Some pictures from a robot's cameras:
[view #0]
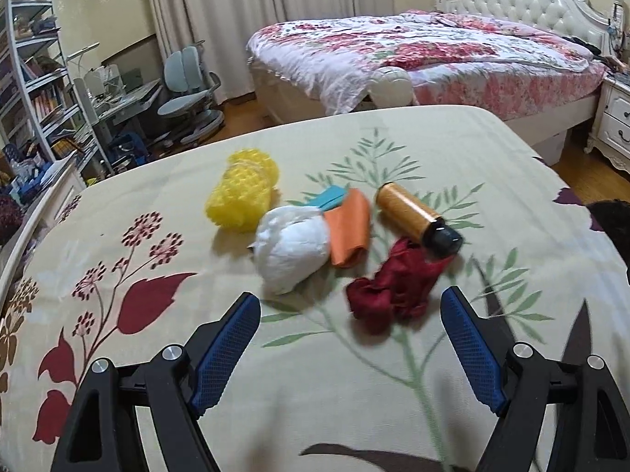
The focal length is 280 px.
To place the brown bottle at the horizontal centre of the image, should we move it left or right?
Left
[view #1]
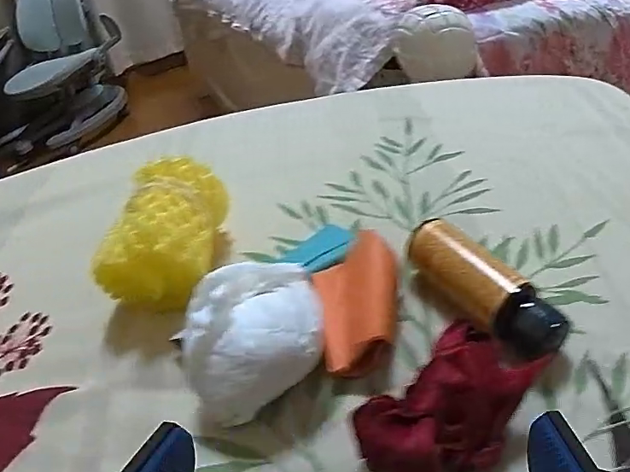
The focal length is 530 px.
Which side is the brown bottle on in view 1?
Right
